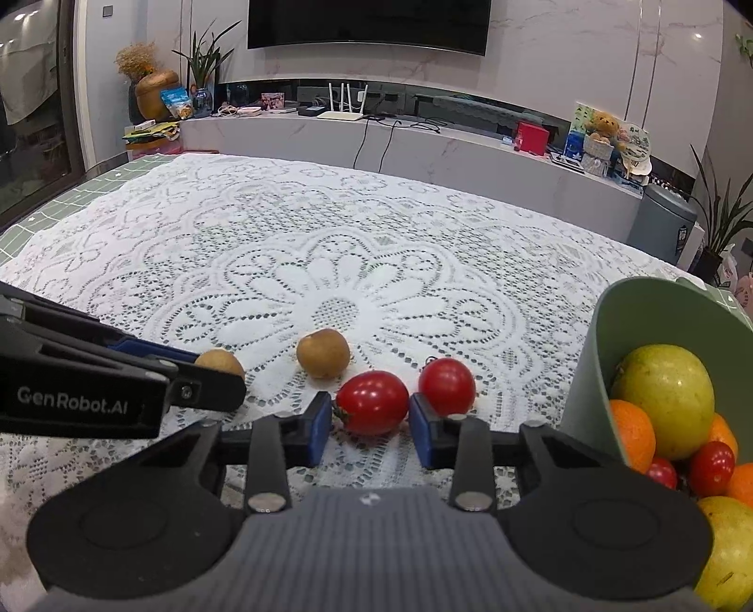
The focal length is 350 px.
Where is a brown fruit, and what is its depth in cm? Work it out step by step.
Location: (323, 353)
Edge pixels: (300, 364), (348, 345)
Span in the image = √((348 − 300)² + (364 − 345)²) = 52 px
Actual span ≈ 2.7 cm
Depth = focal length × actual span / span in the image = 350 × 2.7 / 52 = 18.2 cm
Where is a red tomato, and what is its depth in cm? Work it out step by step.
Location: (372, 402)
Edge pixels: (372, 371), (372, 435)
Span in the image = 435 − 371 = 64 px
Actual span ≈ 2.8 cm
Depth = focal length × actual span / span in the image = 350 × 2.8 / 64 = 15.3 cm
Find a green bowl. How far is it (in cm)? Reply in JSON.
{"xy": [636, 313], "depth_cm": 14.6}
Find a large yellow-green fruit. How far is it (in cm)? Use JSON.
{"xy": [662, 379], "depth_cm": 12.5}
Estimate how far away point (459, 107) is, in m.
1.443
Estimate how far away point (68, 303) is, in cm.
21.6
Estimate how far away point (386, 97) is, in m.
1.474
